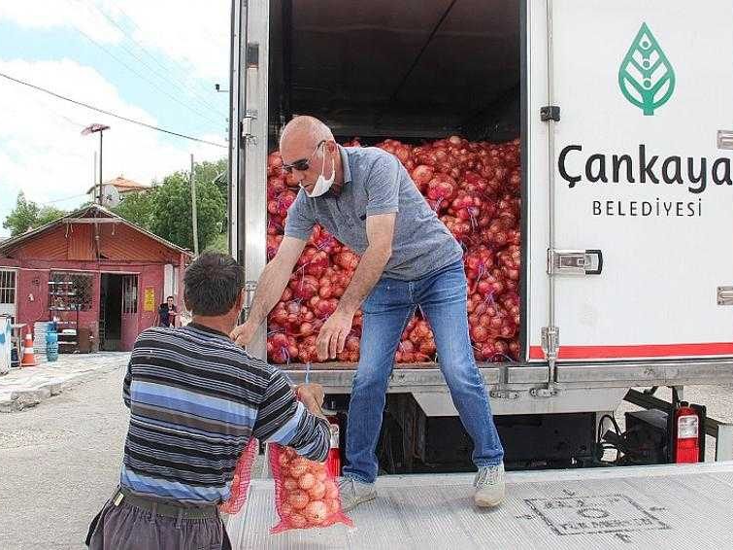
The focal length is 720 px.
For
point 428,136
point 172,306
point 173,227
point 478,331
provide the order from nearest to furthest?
point 478,331 < point 428,136 < point 172,306 < point 173,227

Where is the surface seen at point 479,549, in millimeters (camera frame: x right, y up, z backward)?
(419, -1021, -2691)

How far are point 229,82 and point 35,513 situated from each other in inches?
145

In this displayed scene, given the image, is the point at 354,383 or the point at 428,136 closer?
the point at 354,383

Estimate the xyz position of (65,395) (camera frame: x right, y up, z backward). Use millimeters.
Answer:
(-5022, -2017, -12081)

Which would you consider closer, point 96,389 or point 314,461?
point 314,461

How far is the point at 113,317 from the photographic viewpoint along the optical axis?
2405 cm

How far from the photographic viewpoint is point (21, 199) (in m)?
62.3

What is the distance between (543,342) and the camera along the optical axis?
11.3 feet

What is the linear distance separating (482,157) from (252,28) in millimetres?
2113

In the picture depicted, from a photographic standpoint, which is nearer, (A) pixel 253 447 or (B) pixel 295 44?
(A) pixel 253 447

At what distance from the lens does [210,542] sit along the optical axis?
7.26ft

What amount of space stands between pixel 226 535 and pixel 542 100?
2.38 metres

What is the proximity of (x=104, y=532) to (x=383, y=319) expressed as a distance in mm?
1574

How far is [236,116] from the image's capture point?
12.0 ft

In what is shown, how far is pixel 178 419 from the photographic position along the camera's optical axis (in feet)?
6.96

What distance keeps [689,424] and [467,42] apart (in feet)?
10.4

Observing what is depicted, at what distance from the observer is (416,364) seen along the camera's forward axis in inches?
145

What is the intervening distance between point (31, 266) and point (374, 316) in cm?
2083

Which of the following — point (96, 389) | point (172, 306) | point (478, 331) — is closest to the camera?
point (478, 331)

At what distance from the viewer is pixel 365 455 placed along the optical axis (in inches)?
130

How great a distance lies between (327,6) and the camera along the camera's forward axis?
4821mm

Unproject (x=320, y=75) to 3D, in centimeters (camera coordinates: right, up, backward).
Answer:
(-40, 176, -637)
